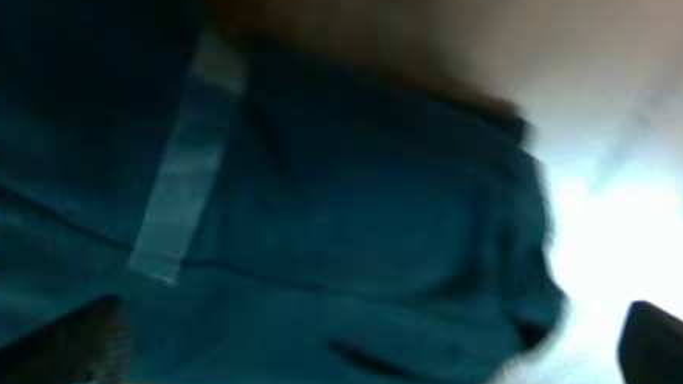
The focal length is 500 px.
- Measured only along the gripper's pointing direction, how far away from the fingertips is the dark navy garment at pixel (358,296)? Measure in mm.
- ~30 millimeters
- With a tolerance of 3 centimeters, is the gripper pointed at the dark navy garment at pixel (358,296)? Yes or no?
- Yes
